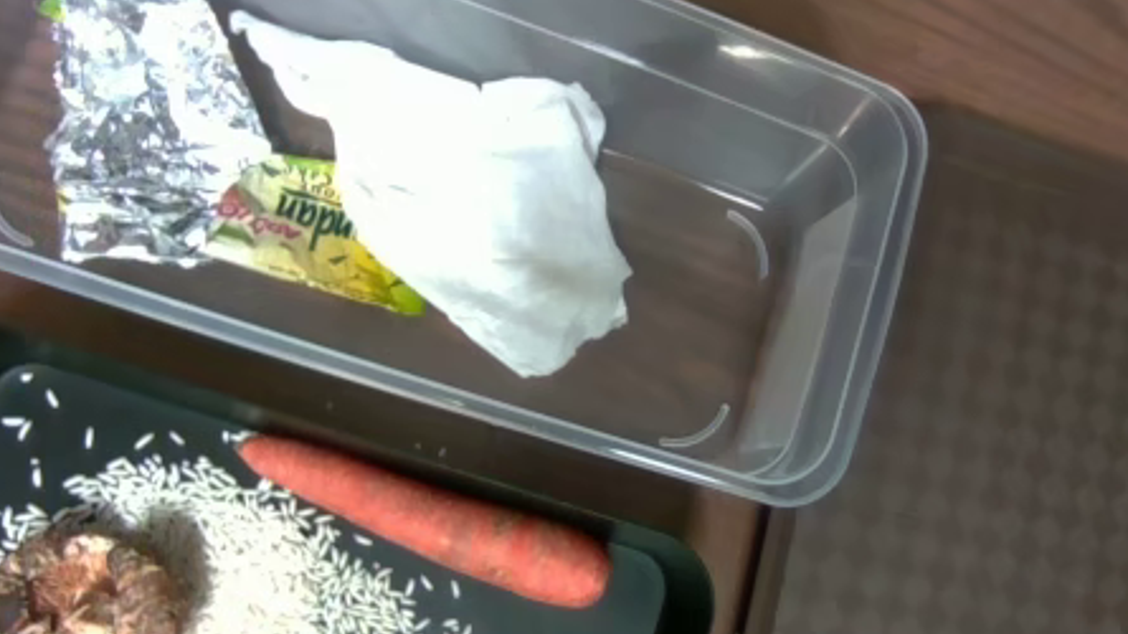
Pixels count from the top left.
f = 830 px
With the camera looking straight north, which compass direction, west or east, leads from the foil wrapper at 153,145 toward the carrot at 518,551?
east
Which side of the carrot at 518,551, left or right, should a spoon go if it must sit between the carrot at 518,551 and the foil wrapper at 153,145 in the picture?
left
